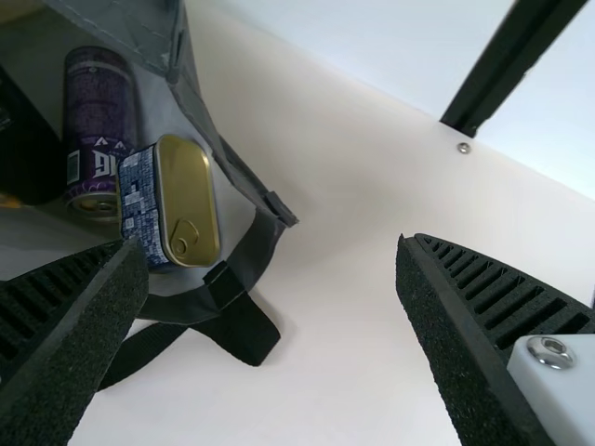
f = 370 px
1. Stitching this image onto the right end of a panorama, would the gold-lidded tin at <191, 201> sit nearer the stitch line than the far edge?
yes
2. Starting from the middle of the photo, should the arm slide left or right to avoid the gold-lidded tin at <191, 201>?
right
